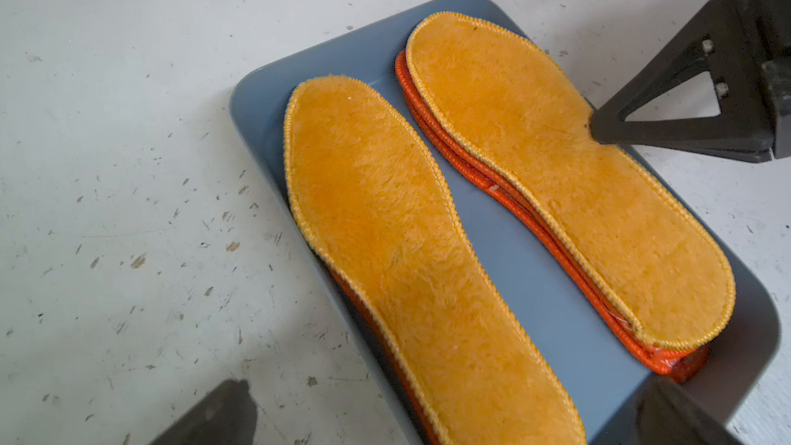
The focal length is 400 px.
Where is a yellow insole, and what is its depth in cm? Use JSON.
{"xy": [372, 205], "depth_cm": 21.1}
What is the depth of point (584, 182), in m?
0.239
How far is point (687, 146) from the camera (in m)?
0.201
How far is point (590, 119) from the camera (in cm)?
24.9
